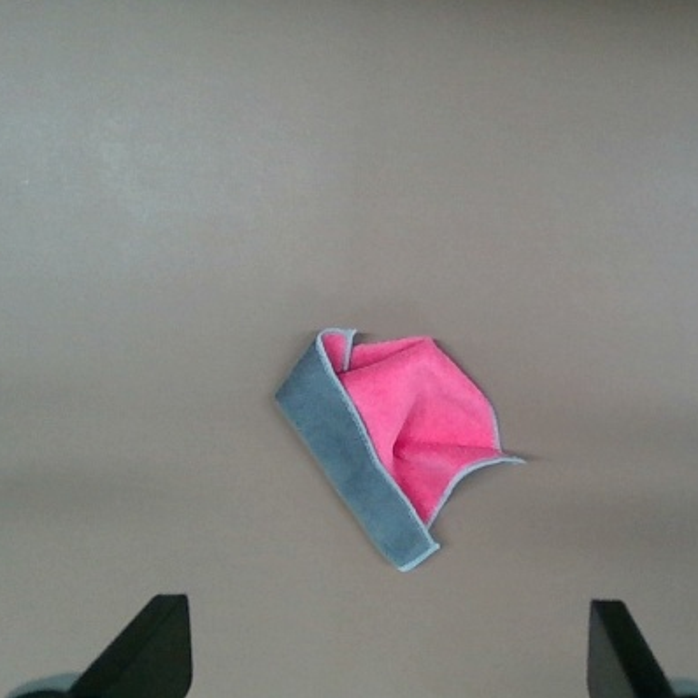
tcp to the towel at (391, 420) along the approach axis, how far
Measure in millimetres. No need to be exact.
387
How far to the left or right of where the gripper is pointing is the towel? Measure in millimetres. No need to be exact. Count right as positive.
-25
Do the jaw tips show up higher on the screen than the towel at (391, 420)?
no
